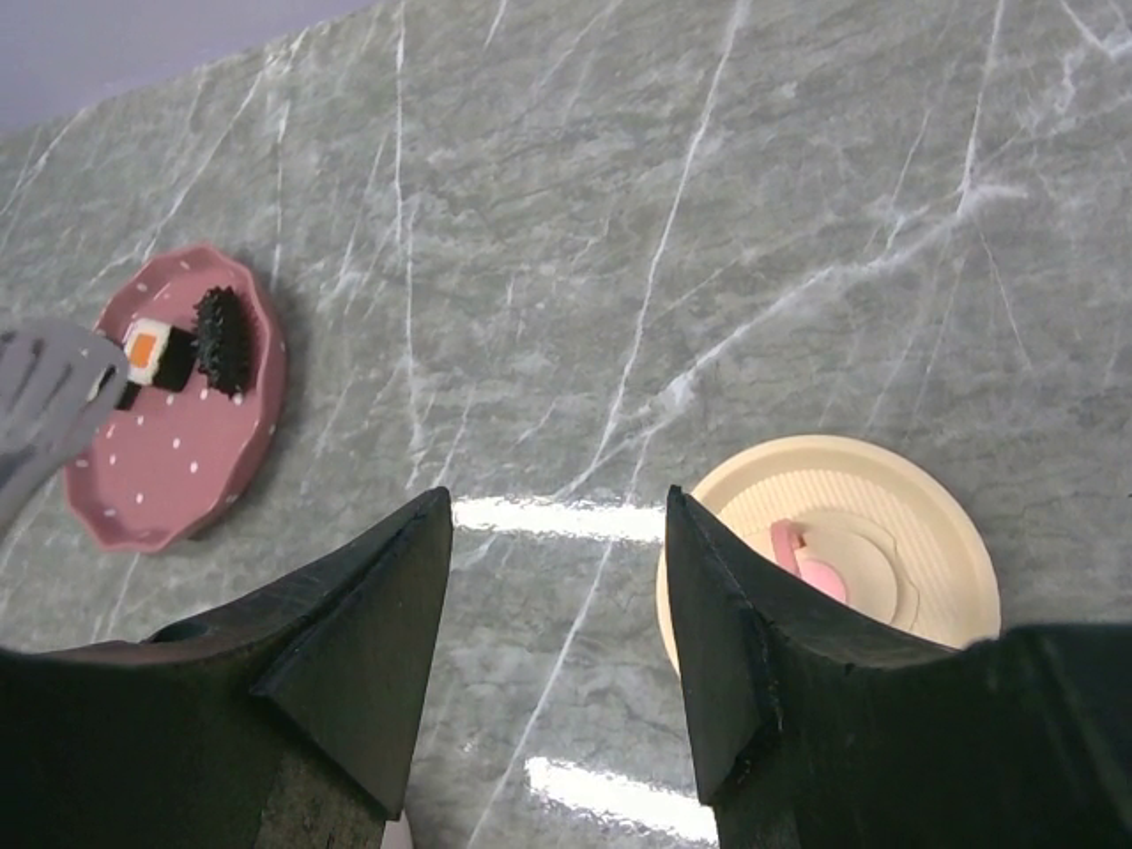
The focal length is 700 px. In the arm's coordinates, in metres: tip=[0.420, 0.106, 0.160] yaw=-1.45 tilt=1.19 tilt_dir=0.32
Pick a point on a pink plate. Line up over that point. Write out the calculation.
Pink plate: pixel (170, 460)
Where the gripper would land: (736, 556)
Offset right in the image ≈ -0.343 m
Offset up in the image ≈ 0.068 m
Image right, in the arm's axes = (cos(yaw), sin(yaw)) = (cos(-1.45), sin(-1.45)) = (0.121, -0.993)
Image up, in the arm's axes = (-sin(yaw), cos(yaw)) = (0.993, 0.121)
Move = offset right × image right + offset up × image up = -0.343 × (0.121, -0.993) + 0.068 × (0.993, 0.121) = (0.026, 0.349) m
Target = tip + move = (0.420, 0.106) + (0.026, 0.349) = (0.446, 0.455) m
Length of the move = √(0.026² + 0.349²) = 0.350 m
Lined up to begin with (within 0.02 m)? 0.350 ≥ 0.02, so no
